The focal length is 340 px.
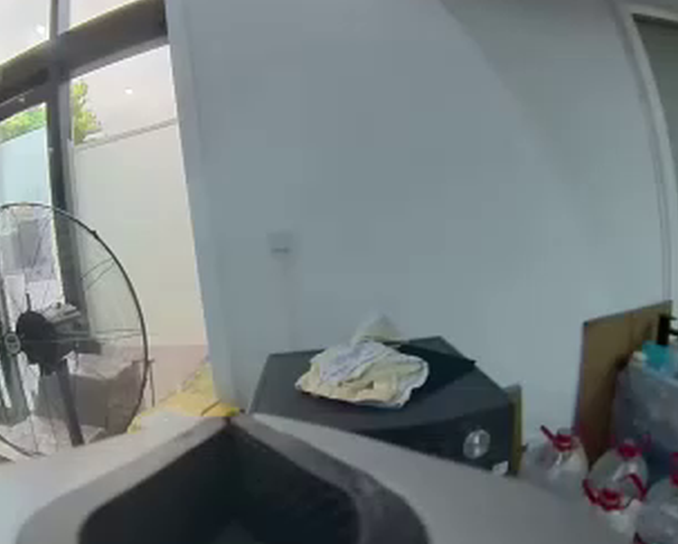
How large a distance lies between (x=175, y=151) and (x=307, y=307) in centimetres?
111.2

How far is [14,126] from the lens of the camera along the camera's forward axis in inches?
58.95

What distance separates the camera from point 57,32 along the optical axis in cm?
136.6

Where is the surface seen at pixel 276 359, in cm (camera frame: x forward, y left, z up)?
(113.0, 20.4, -30.0)

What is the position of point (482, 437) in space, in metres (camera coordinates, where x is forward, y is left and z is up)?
(0.705, -0.317, -0.345)

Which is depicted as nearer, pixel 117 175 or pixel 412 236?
pixel 412 236

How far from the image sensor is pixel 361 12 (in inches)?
51.03

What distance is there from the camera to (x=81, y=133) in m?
1.57

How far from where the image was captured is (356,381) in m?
0.84

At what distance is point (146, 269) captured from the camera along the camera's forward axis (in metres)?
1.68

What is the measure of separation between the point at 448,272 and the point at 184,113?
133.1 centimetres

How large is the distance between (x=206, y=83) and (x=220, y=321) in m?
1.08

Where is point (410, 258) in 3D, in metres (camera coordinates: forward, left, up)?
(1.431, -0.293, 0.053)

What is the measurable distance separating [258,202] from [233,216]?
12.1 centimetres

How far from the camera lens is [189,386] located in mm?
1535

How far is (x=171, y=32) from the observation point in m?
1.24

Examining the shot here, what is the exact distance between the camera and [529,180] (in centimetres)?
143.6

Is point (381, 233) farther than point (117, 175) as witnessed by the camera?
No

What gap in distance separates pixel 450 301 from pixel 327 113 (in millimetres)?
926

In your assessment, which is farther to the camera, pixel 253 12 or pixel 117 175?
pixel 117 175

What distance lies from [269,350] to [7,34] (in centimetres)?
298.7
